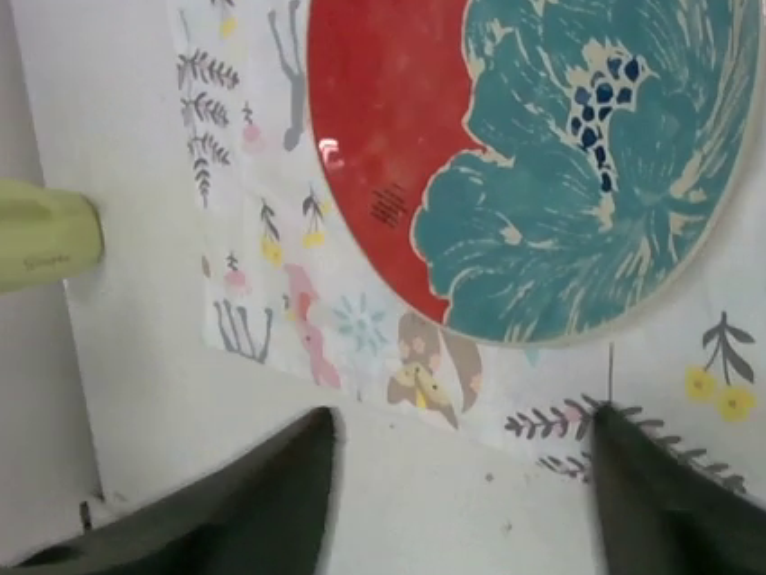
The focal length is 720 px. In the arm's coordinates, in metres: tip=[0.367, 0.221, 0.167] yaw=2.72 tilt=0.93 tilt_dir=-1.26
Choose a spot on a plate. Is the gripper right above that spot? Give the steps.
Plate: pixel (532, 58)
Where the gripper would land: (733, 310)
Gap right in the picture ≈ -0.080 m
Gap up in the picture ≈ 0.089 m
Picture right, in the arm's axes = (cos(yaw), sin(yaw)) = (cos(2.72), sin(2.72)) = (-0.912, 0.409)
Picture up, in the arm's axes = (-sin(yaw), cos(yaw)) = (-0.409, -0.912)
Move = gap right · picture right + gap up · picture up = -0.080 · (-0.912, 0.409) + 0.089 · (-0.409, -0.912) = (0.037, -0.114) m
Goal = tip + move = (0.367, 0.221) + (0.037, -0.114) = (0.404, 0.107) m
Length of the move = √(0.037² + (-0.114)²) = 0.120 m
Lined up (within 0.02 m)? 0.120 ≥ 0.02, so no
